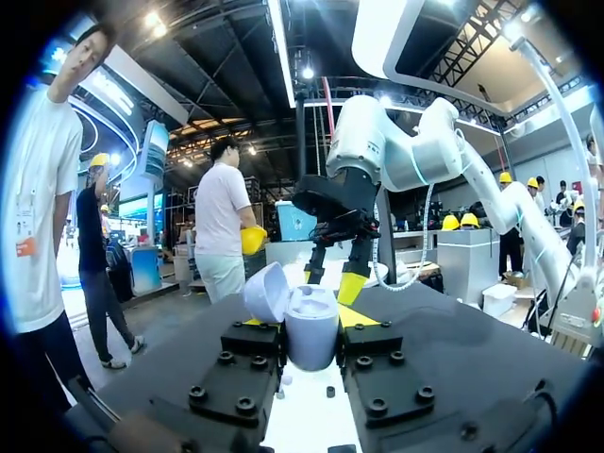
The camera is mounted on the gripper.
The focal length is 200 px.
1. Can you tell how far the point at [170, 231] is from the camera?
1. 17.5 ft 2. 30.6 ft
1
2. What's the z-distance of the point at [155, 265] from the camera?
1. 12.9 ft 2. 8.1 ft
2
3. Depth estimate for the point at [236, 353], please. Use feet.
0.2 ft.
